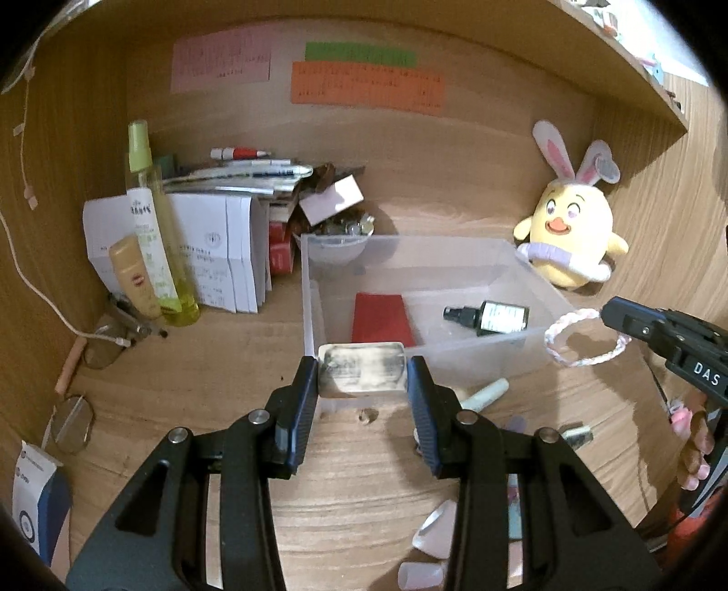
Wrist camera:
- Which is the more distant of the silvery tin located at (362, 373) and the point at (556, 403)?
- the point at (556, 403)
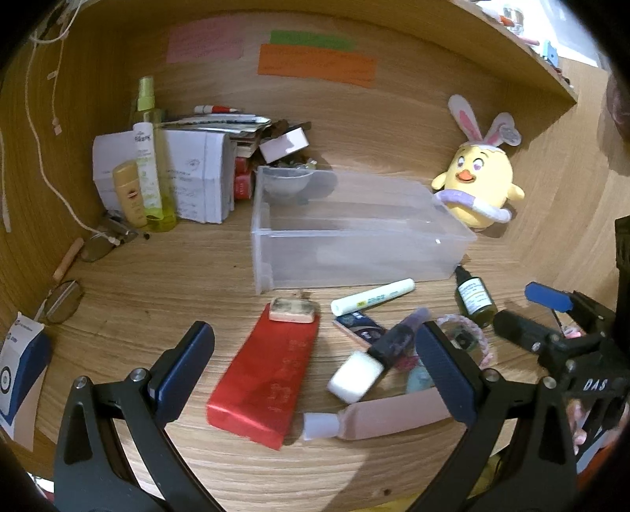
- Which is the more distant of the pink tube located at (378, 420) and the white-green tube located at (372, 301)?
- the white-green tube
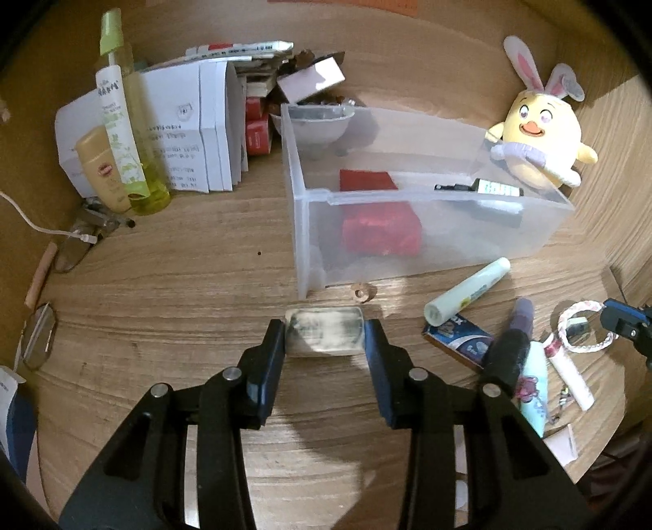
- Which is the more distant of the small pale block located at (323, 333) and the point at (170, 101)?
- the point at (170, 101)
